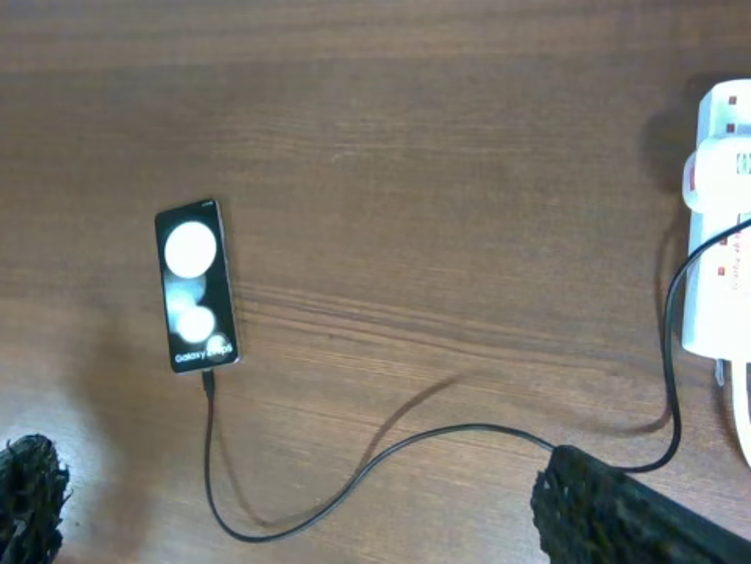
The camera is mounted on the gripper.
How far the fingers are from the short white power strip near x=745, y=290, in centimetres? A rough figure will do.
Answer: 40 cm.
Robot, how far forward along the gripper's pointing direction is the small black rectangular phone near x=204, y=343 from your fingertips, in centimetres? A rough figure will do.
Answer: 34 cm.
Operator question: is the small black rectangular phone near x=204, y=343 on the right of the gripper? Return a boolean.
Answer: False
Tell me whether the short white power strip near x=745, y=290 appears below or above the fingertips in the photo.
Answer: Above.
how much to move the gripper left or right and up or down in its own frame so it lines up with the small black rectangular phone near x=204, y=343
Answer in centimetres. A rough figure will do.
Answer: Left: 10 cm, down: 18 cm.
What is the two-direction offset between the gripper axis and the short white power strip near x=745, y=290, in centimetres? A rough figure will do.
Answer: Right: 31 cm, down: 8 cm.
